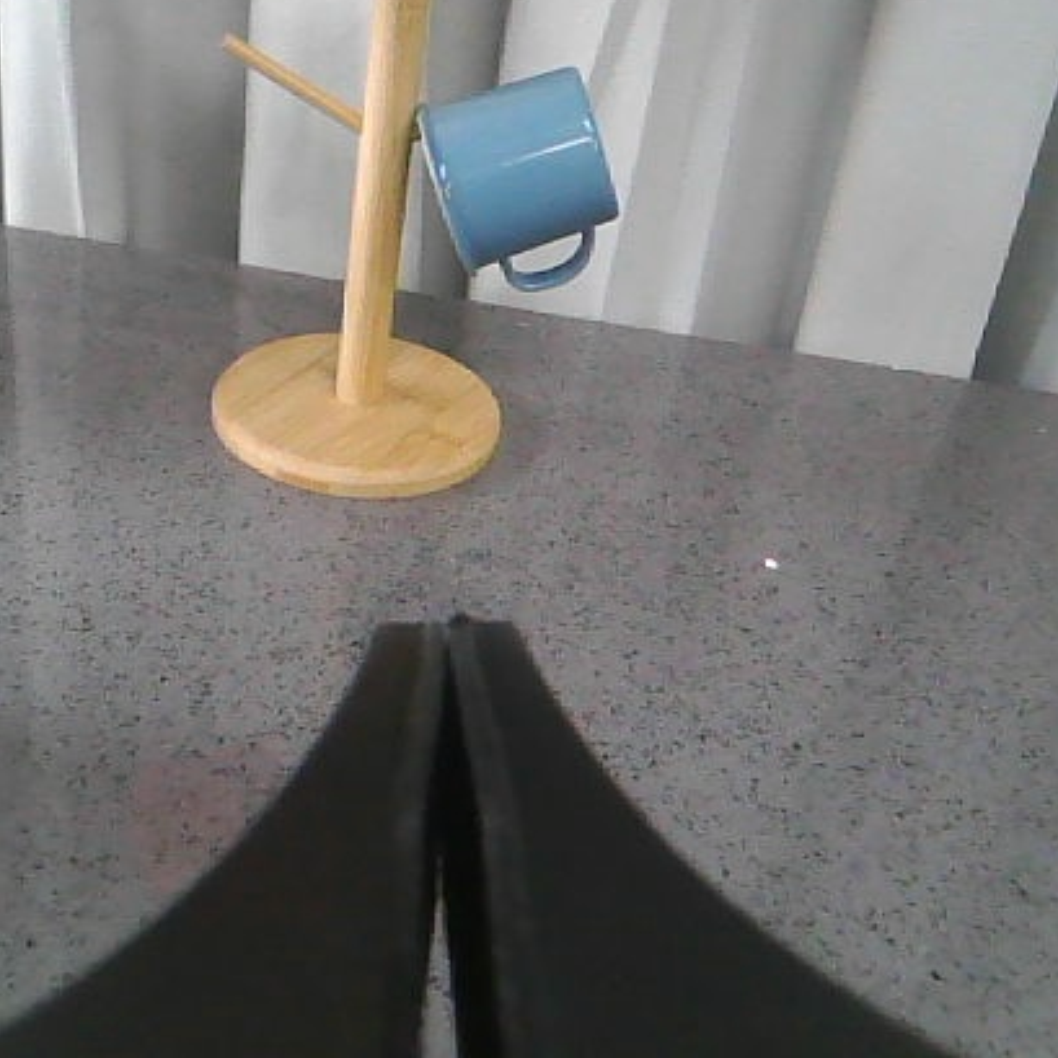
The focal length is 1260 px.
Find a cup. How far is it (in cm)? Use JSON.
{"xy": [516, 153], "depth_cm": 49.4}
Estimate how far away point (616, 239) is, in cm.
67.8
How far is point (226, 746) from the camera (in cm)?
39.8
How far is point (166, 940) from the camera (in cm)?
6.6
